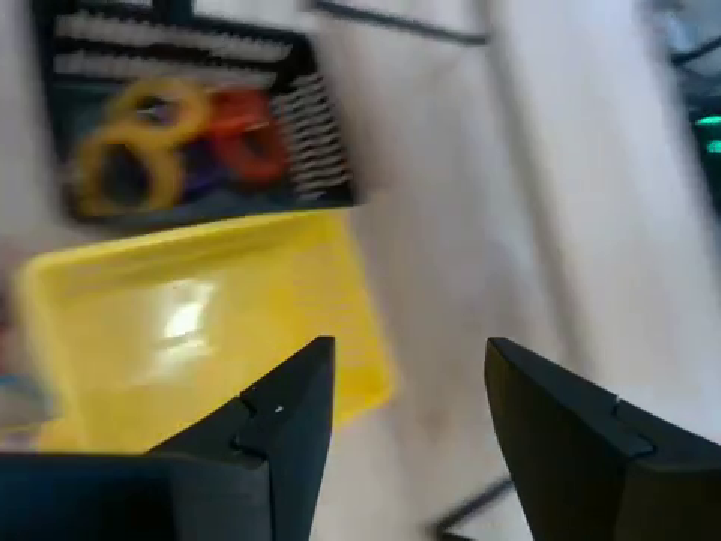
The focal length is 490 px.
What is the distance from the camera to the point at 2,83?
24.3 centimetres

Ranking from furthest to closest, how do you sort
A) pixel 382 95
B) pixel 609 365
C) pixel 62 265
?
pixel 382 95 > pixel 609 365 > pixel 62 265

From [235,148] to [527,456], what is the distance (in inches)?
10.08

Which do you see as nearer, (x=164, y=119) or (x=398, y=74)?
(x=164, y=119)

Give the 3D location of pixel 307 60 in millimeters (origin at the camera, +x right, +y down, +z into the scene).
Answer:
(-33, -129, 301)

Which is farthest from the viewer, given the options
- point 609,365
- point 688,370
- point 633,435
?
point 688,370

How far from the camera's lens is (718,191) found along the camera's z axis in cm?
245.9

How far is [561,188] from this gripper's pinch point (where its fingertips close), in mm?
177

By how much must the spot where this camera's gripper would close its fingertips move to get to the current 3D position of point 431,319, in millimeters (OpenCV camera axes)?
(44, 19, 269)

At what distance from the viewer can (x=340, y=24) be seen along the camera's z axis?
0.386 metres

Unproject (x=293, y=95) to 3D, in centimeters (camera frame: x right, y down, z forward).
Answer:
(-4.3, -11.2, 31.3)

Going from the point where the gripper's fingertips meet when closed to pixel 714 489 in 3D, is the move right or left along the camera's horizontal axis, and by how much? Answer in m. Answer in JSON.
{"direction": "right", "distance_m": 0.021}

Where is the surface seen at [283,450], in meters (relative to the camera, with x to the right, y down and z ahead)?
(-0.010, 0.023, 0.063)

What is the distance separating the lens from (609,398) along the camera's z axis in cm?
7.3

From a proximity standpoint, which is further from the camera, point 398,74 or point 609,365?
point 398,74

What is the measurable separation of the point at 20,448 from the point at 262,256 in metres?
0.154

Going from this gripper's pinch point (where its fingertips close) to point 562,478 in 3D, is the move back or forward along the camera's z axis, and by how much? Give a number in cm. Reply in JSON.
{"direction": "back", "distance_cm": 3.7}

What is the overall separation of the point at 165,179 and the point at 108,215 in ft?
0.119

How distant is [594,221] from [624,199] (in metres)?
0.042

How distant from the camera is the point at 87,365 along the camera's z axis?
23.9 centimetres

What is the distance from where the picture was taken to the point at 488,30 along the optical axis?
0.253 m

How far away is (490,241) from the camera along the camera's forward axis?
43.8 centimetres

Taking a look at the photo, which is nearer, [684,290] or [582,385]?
[582,385]

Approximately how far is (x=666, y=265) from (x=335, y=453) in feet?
0.784

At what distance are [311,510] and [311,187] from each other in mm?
250

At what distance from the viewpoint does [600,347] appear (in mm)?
240

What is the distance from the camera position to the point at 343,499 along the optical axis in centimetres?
30.4
